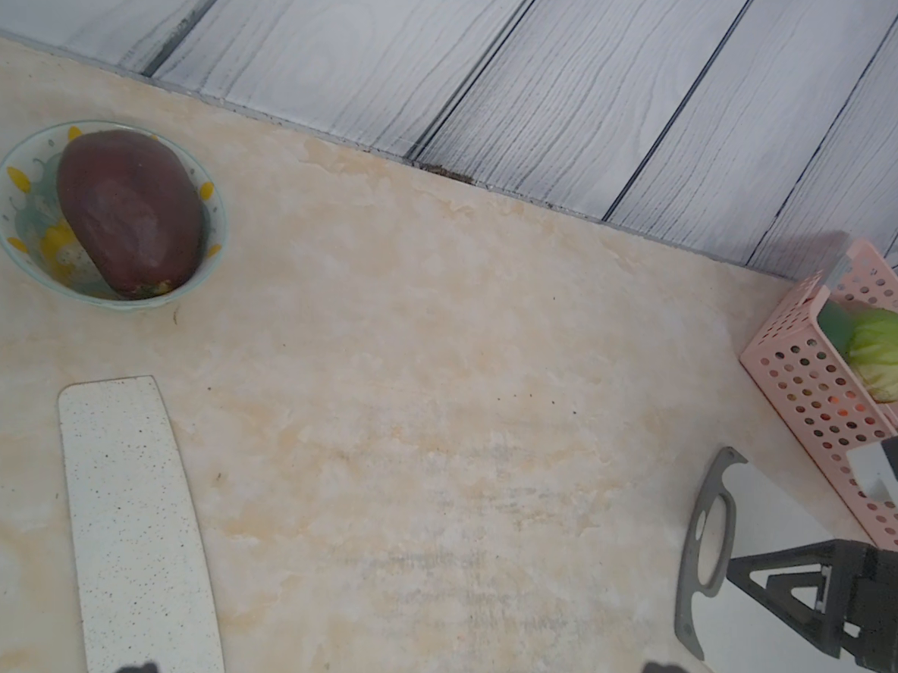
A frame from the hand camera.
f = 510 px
1. The dark purple vegetable at [132, 208]: how wide (mm)? Just the number.
68
2. Say the depth of the handle at [713, 489]. Give it in mm. Just the number.
473
